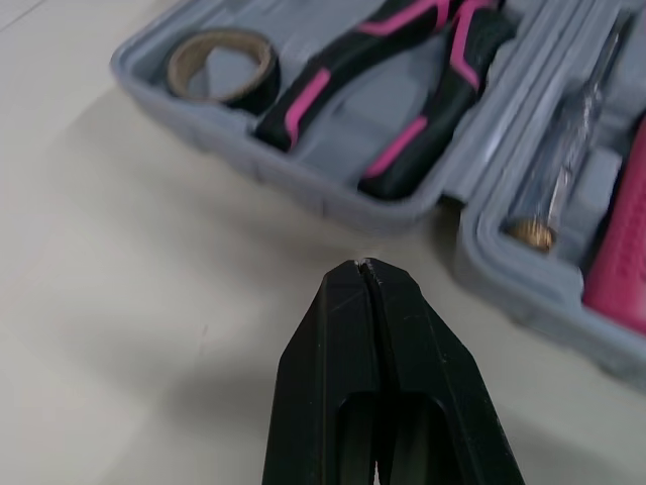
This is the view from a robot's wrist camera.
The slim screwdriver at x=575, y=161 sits 12.7 cm from the camera.
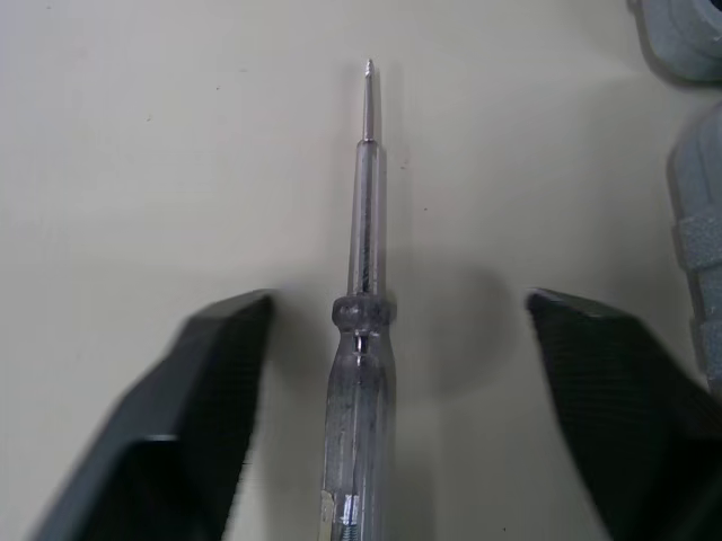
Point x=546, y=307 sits 9.4 cm from the camera.
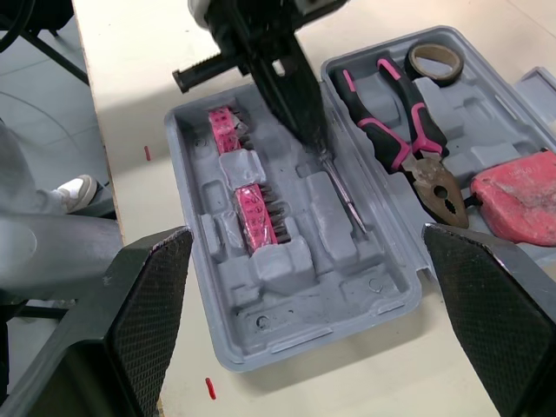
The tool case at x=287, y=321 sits 19.3 cm from the camera.
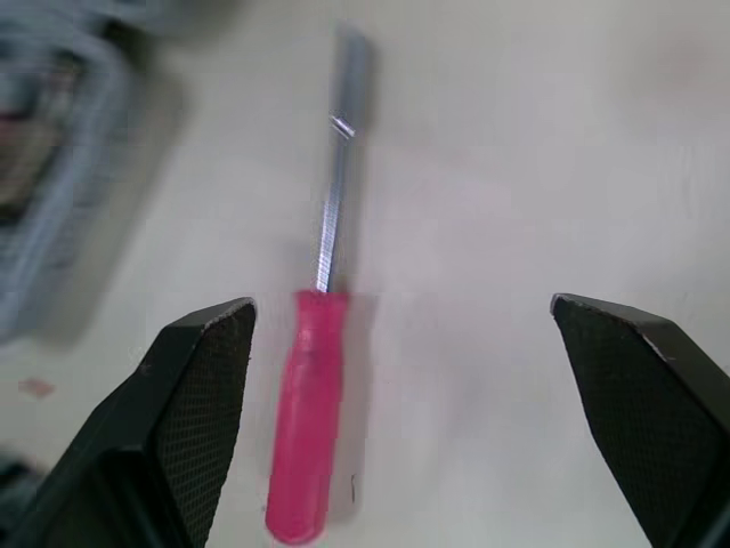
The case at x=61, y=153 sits 14.9 cm from the camera.
